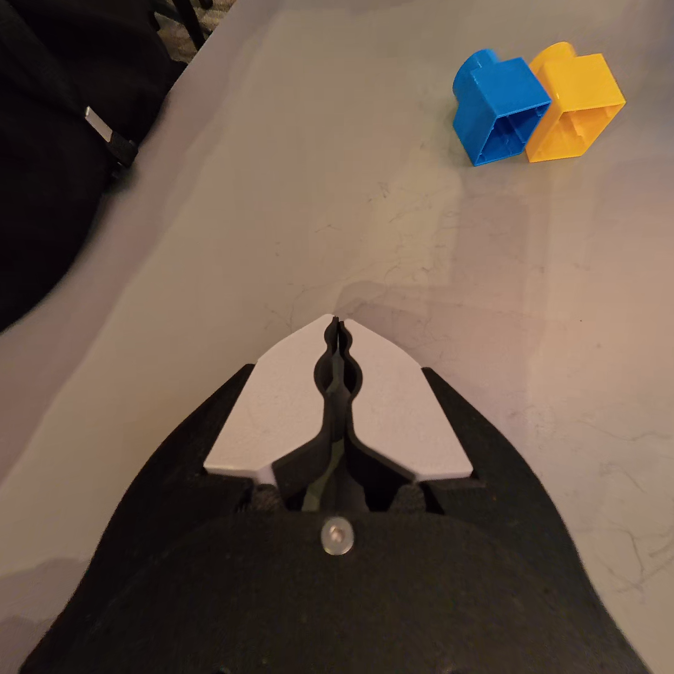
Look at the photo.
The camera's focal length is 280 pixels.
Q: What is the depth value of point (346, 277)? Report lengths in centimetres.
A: About 16.7 cm
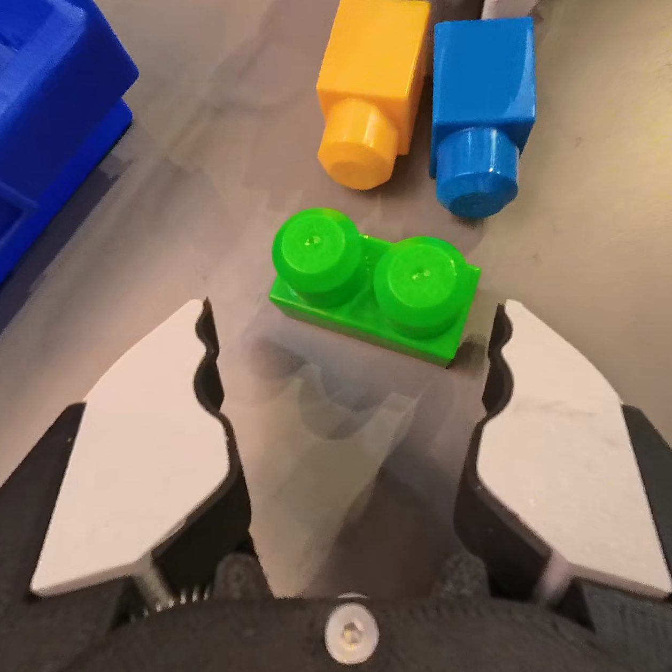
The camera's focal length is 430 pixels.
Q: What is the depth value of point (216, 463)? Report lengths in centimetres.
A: About 7.5 cm
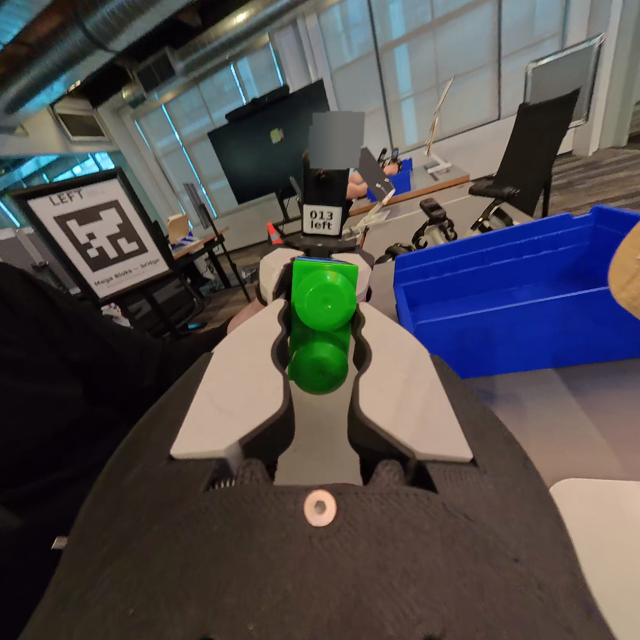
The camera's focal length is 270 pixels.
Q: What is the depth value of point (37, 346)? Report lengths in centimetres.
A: About 28.4 cm
